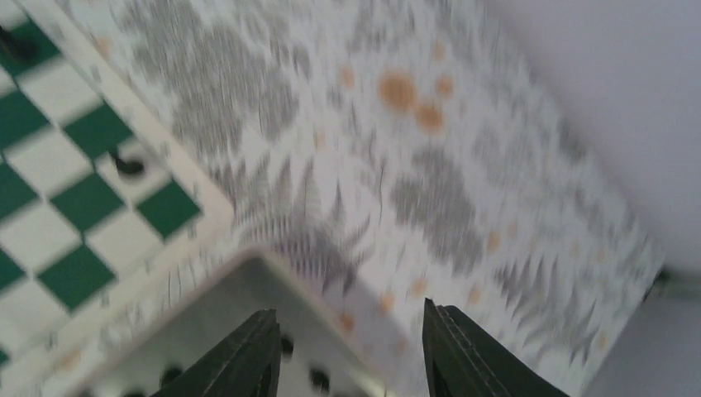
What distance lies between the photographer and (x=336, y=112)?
0.32 m

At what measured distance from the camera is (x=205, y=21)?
0.29 metres

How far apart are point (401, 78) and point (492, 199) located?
155 millimetres

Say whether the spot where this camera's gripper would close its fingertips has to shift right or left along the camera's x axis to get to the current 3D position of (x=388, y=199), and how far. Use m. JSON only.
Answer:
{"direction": "right", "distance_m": 0.032}

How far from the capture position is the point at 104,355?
0.25 meters

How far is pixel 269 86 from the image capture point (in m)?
0.30

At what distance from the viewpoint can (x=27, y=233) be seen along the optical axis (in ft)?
0.78

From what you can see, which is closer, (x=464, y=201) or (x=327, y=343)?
(x=327, y=343)

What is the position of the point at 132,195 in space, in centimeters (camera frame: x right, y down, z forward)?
(-16.3, -0.4, 26.2)

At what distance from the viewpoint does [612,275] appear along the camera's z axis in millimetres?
412

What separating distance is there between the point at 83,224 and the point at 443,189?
300 millimetres

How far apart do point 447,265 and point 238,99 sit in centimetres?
24.3

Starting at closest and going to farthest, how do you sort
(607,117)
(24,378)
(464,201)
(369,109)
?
(24,378)
(369,109)
(464,201)
(607,117)

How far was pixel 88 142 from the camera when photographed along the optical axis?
0.839ft

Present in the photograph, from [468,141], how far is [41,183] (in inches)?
14.17

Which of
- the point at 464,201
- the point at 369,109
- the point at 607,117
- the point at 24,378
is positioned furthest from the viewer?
the point at 607,117

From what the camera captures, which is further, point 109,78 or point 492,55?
point 492,55

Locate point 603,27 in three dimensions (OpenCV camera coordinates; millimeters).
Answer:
(234, -162, 327)

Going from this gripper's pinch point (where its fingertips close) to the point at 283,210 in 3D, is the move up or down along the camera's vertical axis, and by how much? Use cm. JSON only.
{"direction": "up", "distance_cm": 2.7}

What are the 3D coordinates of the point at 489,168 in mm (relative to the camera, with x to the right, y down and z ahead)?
(144, -35, 370)

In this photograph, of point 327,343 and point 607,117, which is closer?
point 327,343

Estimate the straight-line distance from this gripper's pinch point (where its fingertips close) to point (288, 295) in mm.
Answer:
205

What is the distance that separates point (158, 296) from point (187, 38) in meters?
0.20

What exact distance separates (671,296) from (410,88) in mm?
421

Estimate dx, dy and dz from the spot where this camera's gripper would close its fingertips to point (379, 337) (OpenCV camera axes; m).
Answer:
(0.022, 0.086, 0.218)

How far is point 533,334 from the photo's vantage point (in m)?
0.37

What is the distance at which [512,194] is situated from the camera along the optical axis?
0.38 meters
